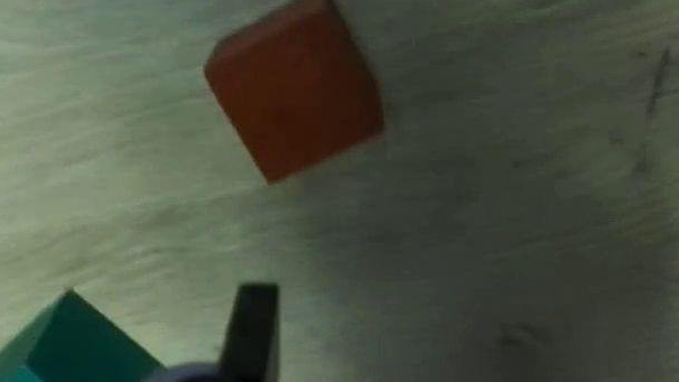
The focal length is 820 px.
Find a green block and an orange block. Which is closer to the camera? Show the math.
Green block: pixel (75, 360), depth ≈ 28.4 cm
Orange block: pixel (289, 74), depth ≈ 22.8 cm
Comparison: 22.8 < 28.4
Closer: orange block
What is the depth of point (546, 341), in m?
0.311
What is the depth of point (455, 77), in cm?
26.8
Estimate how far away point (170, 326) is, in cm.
30.9
